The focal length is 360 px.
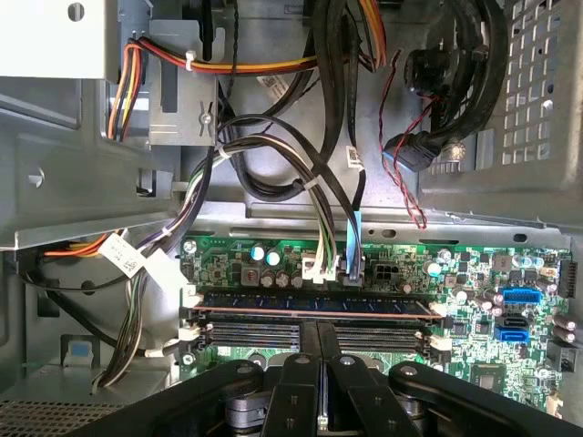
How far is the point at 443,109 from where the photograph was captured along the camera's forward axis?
0.575 feet

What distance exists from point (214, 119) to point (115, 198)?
6.0 cm

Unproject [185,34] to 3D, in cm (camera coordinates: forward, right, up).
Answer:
(17.1, -5.1, 9.0)

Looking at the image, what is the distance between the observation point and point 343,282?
203mm

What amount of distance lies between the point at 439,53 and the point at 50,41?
17.6cm

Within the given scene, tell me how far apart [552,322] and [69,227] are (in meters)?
0.264

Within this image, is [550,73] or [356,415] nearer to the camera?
[356,415]

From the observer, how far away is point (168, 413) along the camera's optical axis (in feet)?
0.276

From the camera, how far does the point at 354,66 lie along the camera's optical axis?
21.3 centimetres

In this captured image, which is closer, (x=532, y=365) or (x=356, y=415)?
(x=356, y=415)

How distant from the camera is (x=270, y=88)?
20.9cm

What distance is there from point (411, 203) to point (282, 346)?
0.122 meters

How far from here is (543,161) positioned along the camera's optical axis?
0.110 metres

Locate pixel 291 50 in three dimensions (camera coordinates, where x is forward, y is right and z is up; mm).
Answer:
(225, -1, 108)

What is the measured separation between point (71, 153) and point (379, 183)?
171 mm

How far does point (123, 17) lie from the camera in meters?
0.214

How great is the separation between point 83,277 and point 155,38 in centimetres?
15.8

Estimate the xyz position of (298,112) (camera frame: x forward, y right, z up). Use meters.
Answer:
(0.225, 0.004, 0.069)

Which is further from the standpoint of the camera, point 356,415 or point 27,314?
point 27,314

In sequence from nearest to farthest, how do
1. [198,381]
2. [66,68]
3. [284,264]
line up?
[66,68] → [198,381] → [284,264]

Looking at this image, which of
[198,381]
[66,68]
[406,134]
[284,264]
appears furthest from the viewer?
[284,264]

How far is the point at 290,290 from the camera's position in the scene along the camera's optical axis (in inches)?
8.60

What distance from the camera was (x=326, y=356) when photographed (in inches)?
4.91
